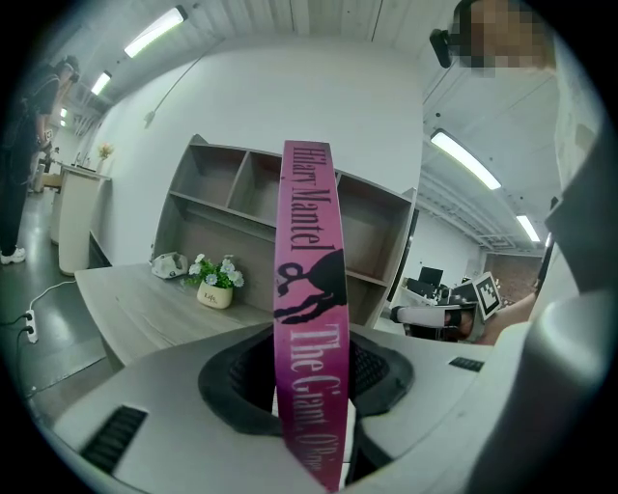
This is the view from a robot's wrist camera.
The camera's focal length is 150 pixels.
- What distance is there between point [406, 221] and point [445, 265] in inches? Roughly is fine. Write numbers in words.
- One hundred sixty-three inches
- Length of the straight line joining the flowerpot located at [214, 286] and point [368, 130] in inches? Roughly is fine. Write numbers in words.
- Thirty-six inches
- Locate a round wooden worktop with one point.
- Can't see any round wooden worktop
